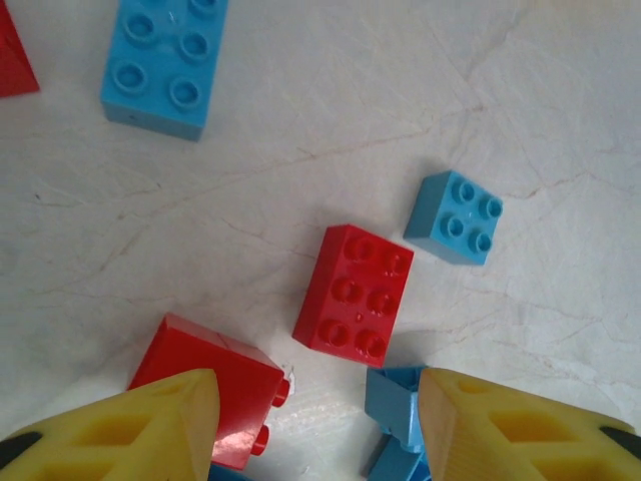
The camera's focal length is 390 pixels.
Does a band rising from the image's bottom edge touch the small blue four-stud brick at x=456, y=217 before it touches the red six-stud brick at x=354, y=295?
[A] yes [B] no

[B]

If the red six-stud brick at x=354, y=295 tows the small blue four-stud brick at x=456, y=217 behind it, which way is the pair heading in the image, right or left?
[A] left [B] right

[A]

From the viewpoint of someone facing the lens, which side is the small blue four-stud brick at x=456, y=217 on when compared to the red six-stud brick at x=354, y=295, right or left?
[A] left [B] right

[A]

